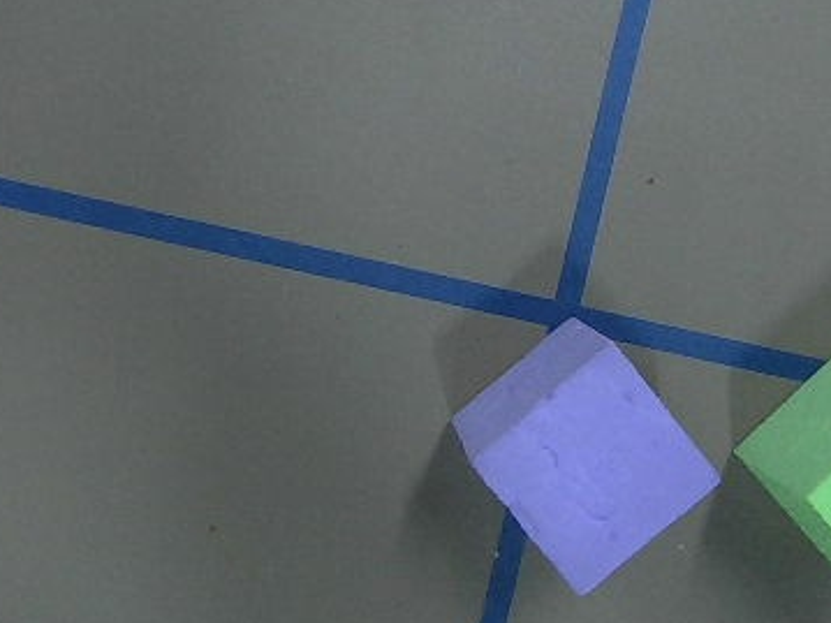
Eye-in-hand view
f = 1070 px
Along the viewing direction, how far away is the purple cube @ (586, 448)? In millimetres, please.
343 millimetres
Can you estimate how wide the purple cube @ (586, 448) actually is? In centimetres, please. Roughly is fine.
6 centimetres
